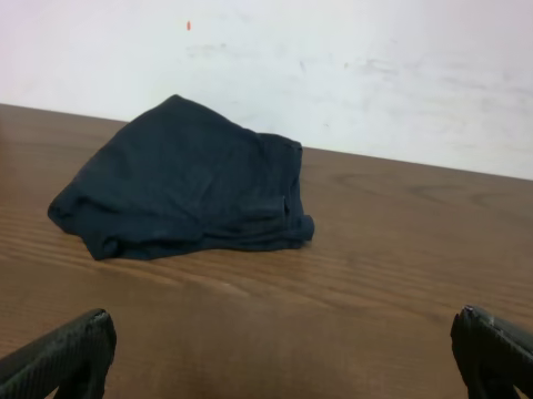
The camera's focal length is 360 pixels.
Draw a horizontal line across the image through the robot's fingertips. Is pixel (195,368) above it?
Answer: no
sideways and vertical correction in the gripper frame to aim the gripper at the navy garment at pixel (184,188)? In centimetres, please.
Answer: left 11.2; down 9.4
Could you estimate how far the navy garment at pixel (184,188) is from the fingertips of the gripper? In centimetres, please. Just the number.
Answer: 33.1
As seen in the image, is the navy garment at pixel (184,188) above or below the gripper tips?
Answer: above
